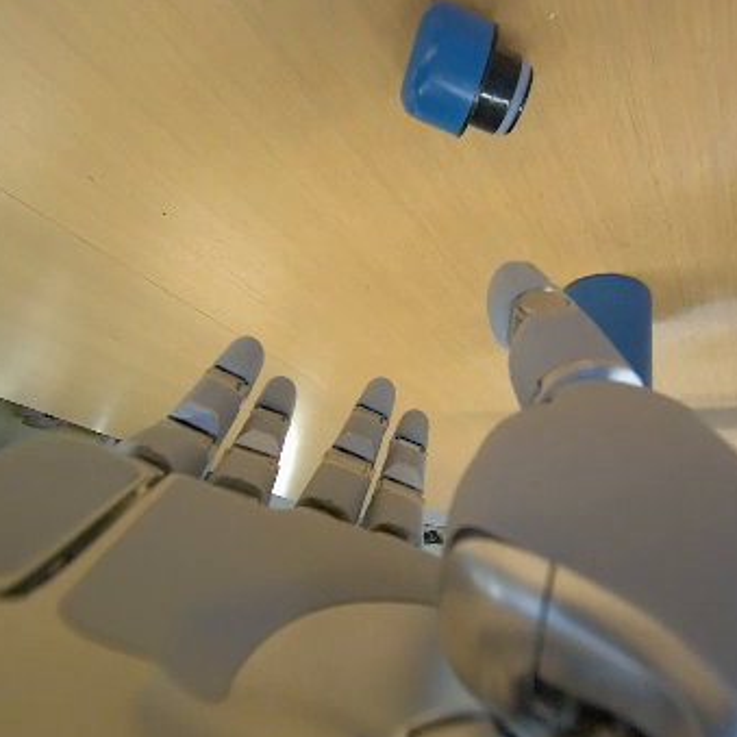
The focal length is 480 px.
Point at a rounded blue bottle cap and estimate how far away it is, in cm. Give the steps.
Position in the image: (455, 38)
Opposite edges: (412, 55), (482, 78)
Size in pixels = √((482 - 412)² + (78 - 55)²) = 74 px
Physical size ≈ 3.1 cm
Depth = focal length · physical size / size in pixels = 480 · 3.1 / 74 = 20.1 cm
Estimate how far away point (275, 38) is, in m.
0.240
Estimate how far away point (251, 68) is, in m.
0.257
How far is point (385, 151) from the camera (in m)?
0.289
